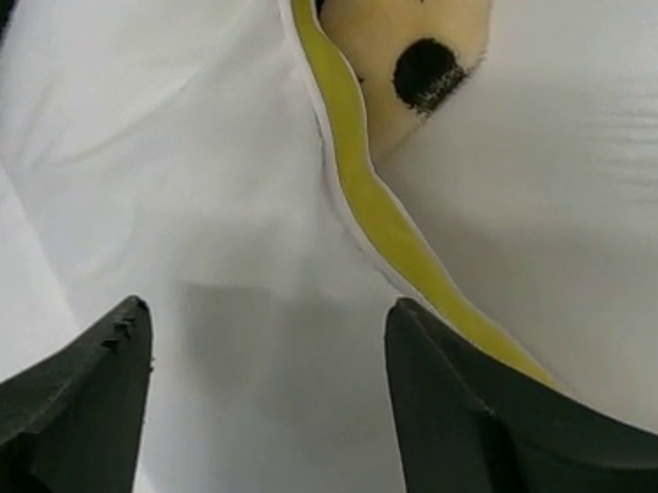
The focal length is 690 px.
Determine the additional camera distance of the spot at pixel x=162, y=393 over the spot at pixel x=99, y=462.
A) 51 millimetres B) 94 millimetres
=> B
Distance of the spot at pixel x=99, y=378 relative to the spot at pixel x=125, y=374? Use mm.
=> 18 millimetres
In this picture, how far from the camera is the spot at pixel x=125, y=374?
A) 192 millimetres B) 118 millimetres
=> B
closer one? the spot at pixel x=121, y=425 / the spot at pixel x=569, y=460
A) the spot at pixel x=121, y=425 B) the spot at pixel x=569, y=460
=> B
Depth check: which is nearer the camera, the spot at pixel x=99, y=378 or the spot at pixel x=550, y=432?
A) the spot at pixel x=550, y=432 B) the spot at pixel x=99, y=378
=> A
